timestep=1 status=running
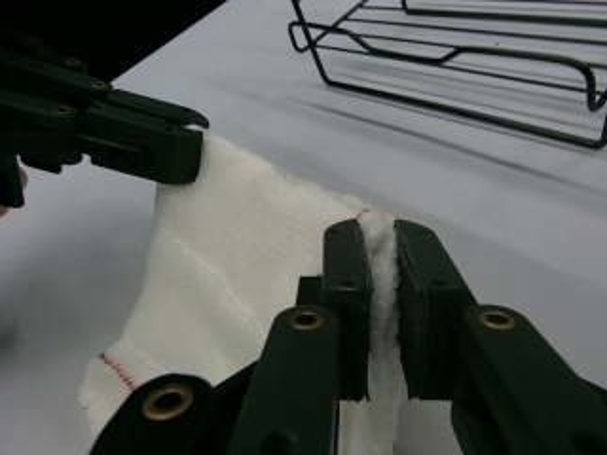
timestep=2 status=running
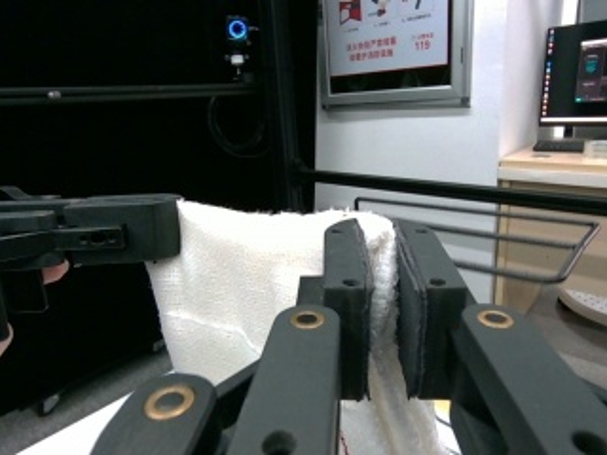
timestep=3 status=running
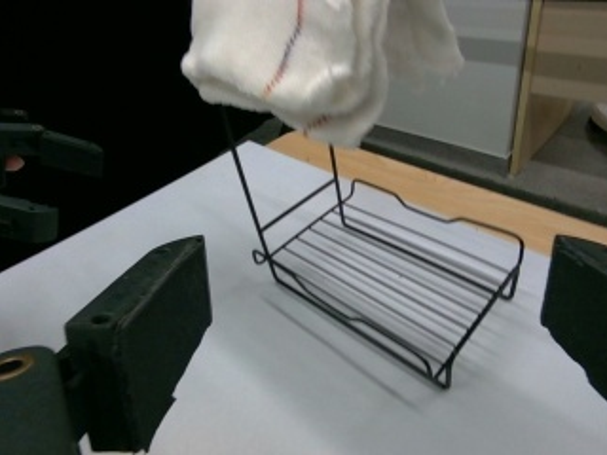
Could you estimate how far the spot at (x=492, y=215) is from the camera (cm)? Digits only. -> 46.1
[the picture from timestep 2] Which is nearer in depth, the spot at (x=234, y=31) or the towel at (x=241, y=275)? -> towel at (x=241, y=275)
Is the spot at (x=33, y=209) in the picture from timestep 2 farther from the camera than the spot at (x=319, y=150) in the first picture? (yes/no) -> no
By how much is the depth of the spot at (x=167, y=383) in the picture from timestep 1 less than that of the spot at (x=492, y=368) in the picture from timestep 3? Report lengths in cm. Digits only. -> 24.5
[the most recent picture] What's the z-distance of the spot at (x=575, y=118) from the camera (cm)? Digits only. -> 168.0
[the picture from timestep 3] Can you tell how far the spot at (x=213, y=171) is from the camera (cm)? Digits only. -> 62.5
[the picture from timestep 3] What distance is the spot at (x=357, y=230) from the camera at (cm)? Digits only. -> 45.7
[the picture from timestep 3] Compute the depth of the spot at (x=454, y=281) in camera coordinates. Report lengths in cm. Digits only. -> 37.6
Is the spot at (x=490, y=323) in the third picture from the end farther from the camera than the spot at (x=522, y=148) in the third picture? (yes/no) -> no
